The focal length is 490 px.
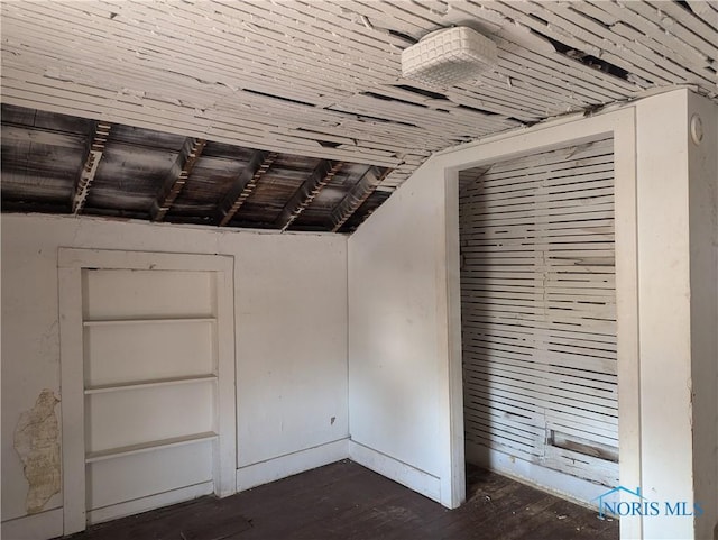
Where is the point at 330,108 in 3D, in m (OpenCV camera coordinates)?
(-0.13, -0.75, 2.29)

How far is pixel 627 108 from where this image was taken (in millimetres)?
2227

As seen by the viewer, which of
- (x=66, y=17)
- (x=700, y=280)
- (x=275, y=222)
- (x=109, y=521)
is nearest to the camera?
(x=66, y=17)

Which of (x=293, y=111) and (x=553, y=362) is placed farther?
(x=553, y=362)

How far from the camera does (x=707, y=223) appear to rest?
2.16 m

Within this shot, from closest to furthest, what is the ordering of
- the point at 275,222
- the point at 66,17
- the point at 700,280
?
the point at 66,17 → the point at 700,280 → the point at 275,222

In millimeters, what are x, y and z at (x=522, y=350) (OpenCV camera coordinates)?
(1145, 566, 3459)

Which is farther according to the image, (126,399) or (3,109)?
(126,399)

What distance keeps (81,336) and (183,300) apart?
2.17ft

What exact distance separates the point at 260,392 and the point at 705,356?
267 cm

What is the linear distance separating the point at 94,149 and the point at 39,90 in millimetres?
442

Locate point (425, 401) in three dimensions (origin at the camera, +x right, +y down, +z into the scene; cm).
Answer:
(45, 88, 330)

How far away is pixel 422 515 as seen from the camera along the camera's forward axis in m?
3.01

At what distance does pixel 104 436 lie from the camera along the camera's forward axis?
302cm

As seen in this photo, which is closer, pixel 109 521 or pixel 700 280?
pixel 700 280

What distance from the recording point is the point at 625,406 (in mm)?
2191

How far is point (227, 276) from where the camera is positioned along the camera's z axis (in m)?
3.41

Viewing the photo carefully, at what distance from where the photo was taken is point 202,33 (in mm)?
1573

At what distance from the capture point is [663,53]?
1.78 meters

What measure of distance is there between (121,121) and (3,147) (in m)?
0.59

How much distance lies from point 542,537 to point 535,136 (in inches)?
86.3

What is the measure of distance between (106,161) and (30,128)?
0.38 meters

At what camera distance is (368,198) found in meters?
3.52
